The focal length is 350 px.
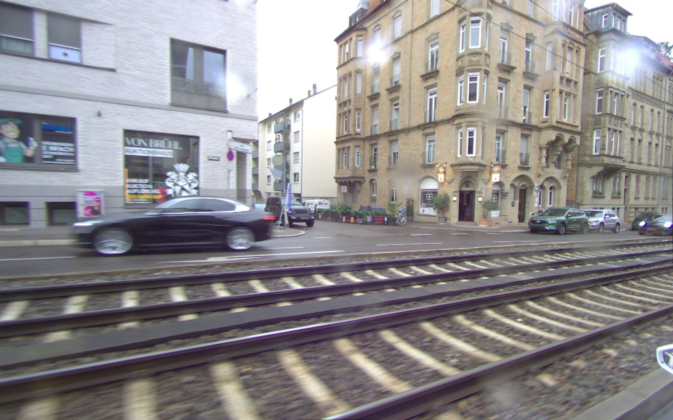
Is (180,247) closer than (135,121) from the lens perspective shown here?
Yes

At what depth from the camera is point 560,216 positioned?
21.0m

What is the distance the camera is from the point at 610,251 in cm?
1251

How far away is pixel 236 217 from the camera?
950 centimetres

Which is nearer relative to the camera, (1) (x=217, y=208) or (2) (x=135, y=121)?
(1) (x=217, y=208)

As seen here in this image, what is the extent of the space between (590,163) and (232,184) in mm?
32079

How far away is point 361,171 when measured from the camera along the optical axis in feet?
112

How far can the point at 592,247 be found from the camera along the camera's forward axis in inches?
508

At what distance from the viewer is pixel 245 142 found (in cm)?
1366

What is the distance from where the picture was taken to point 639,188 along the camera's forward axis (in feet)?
126

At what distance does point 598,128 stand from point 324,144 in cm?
3036

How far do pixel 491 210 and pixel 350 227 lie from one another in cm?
1234

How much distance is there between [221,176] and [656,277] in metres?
14.6

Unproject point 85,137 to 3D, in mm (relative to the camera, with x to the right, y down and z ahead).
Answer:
(-9115, -2596, 12374)

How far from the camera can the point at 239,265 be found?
7.00 metres

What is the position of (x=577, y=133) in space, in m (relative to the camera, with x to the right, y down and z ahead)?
(19.85, -6.32, 28.78)

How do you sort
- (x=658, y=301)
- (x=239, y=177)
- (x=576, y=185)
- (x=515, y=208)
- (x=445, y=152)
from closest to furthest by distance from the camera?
(x=658, y=301) < (x=239, y=177) < (x=445, y=152) < (x=515, y=208) < (x=576, y=185)

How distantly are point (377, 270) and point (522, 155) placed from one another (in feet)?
79.5

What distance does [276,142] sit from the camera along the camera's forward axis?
165 ft

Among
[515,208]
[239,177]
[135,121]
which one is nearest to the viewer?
[135,121]

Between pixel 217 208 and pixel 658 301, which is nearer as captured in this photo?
pixel 658 301

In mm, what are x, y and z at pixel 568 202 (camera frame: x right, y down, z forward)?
(20670, -858, 31069)

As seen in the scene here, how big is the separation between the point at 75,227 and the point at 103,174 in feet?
6.83
